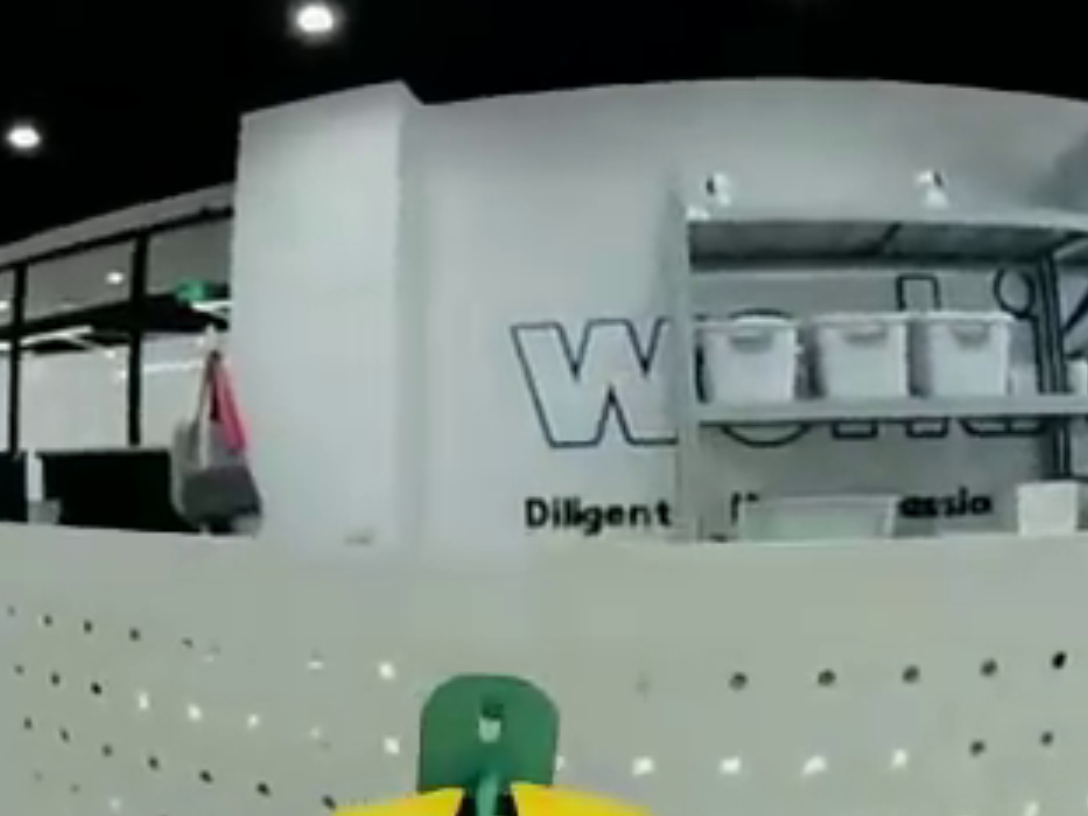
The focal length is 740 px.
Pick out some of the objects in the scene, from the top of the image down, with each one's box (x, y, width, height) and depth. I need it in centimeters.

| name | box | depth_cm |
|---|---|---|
| white storage bin | [812, 312, 98, 87] | 188.3 |
| white storage bin | [910, 312, 105, 87] | 179.9 |
| white storage bin | [696, 312, 105, 91] | 197.8 |
| large black monitor | [42, 448, 150, 84] | 323.2 |
| white storage bin | [735, 494, 164, 49] | 201.8 |

